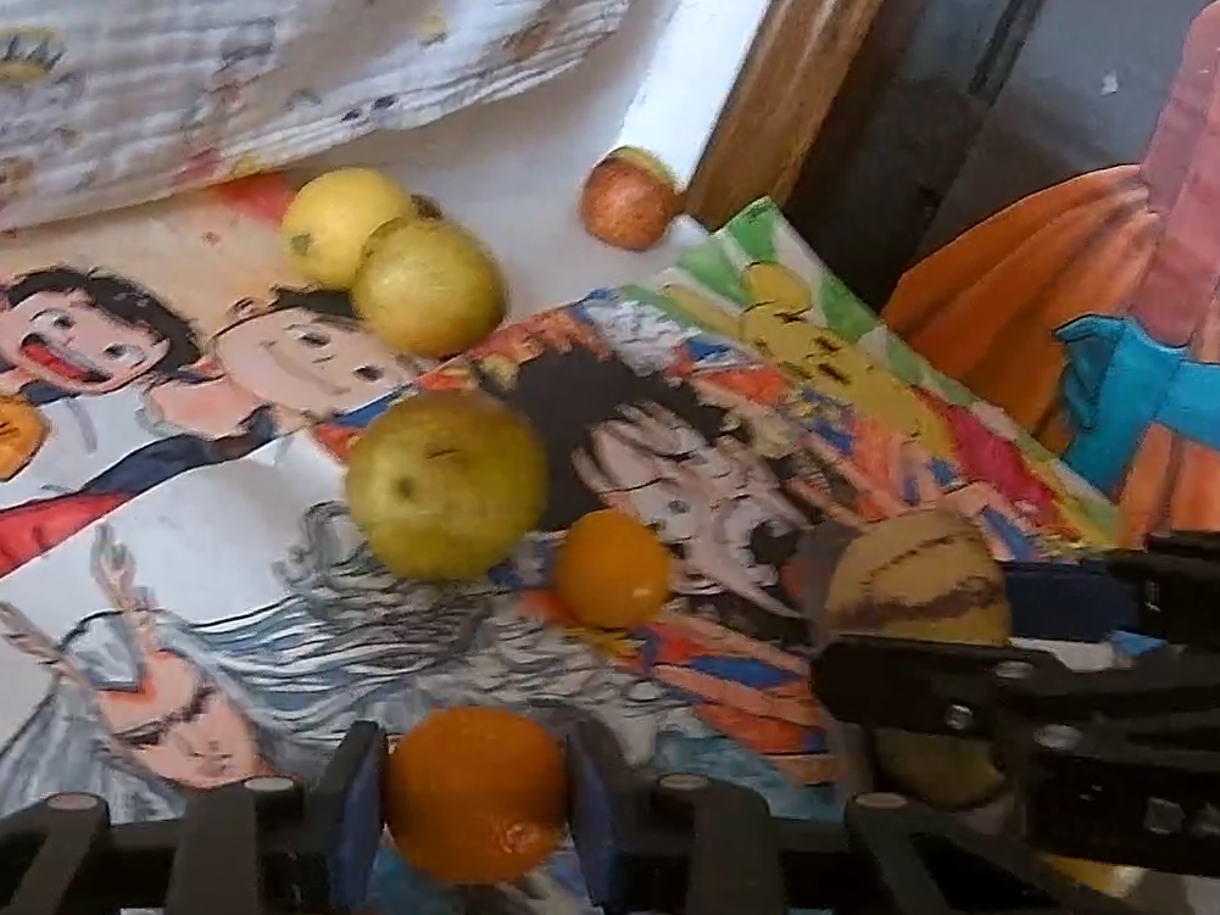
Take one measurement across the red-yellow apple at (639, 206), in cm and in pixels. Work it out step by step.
Physical span ~ 6.5 cm
Endpoints: (587, 174), (670, 226)
Span in the image = sqrt((670 - 587)**2 + (226 - 174)**2) = 98 px
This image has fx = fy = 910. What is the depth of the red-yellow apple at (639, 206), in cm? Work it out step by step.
Depth = focal length * physical span / span in the image = 910 * 6.5 / 98 = 60.4 cm
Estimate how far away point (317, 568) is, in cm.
23.4
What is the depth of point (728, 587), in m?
0.308
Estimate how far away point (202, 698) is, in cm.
19.3
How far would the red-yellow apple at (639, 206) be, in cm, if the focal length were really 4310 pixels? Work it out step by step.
Depth = focal length * physical span / span in the image = 4310 * 6.5 / 98 = 285.9 cm
